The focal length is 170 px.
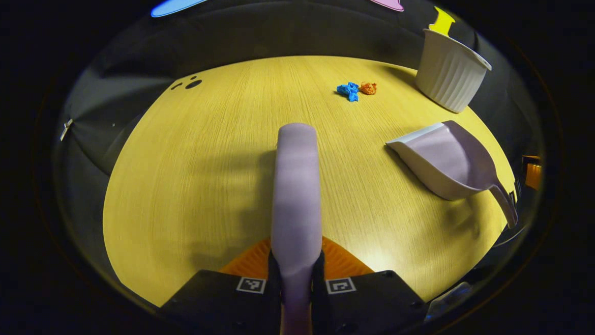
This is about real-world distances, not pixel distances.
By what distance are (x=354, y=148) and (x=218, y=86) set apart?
0.355m

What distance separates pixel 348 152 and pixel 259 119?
14.5 centimetres

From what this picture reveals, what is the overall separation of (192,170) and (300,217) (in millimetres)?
174

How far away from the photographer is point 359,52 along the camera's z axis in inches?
15.81

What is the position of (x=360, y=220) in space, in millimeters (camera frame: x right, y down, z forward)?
(68, 65, 157)

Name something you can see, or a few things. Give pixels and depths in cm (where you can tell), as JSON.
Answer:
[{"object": "lilac broom", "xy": [295, 182], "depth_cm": 11.8}, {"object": "bin", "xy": [450, 70]}, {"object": "dustpan", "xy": [447, 158]}]

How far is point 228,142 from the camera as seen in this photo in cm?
21.7

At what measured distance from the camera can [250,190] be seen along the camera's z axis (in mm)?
179

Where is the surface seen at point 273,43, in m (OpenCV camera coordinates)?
(-0.073, -0.440, 0.361)

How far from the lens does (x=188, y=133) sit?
0.234 m

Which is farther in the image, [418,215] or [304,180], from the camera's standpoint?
[418,215]

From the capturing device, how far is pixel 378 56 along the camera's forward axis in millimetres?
412

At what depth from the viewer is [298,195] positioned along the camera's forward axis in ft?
0.372

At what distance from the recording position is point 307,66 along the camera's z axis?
35.9cm

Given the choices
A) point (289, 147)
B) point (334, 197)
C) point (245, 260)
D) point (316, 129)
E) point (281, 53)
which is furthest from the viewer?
point (281, 53)

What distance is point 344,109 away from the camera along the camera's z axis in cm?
25.1

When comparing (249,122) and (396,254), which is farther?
(249,122)

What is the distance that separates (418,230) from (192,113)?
1.448ft
